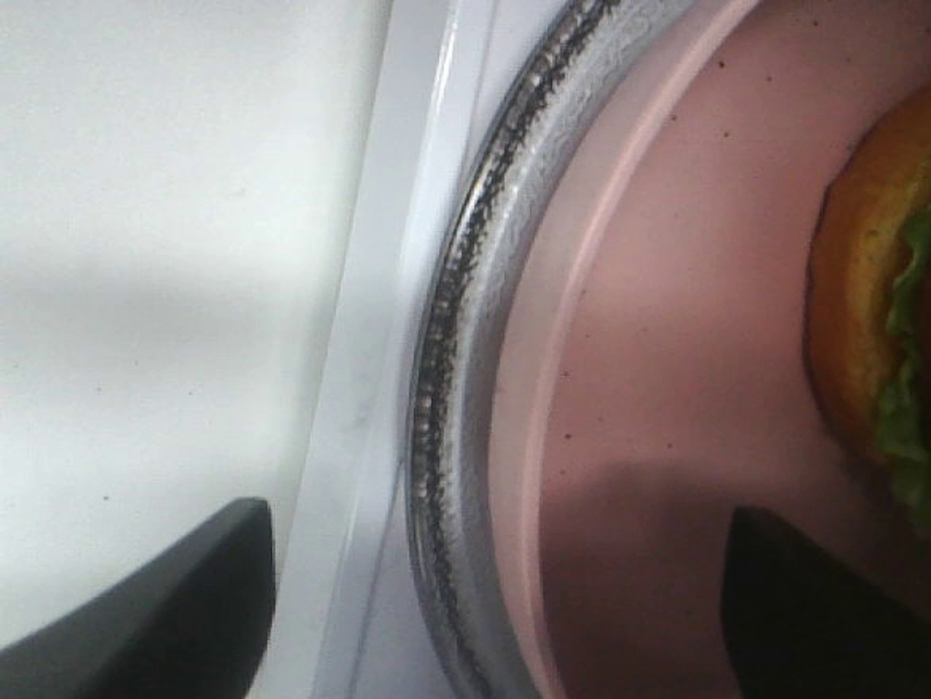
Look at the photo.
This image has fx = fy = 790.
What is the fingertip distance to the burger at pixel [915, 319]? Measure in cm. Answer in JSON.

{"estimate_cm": 10.0}

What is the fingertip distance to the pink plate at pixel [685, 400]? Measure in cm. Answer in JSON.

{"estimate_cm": 6.5}

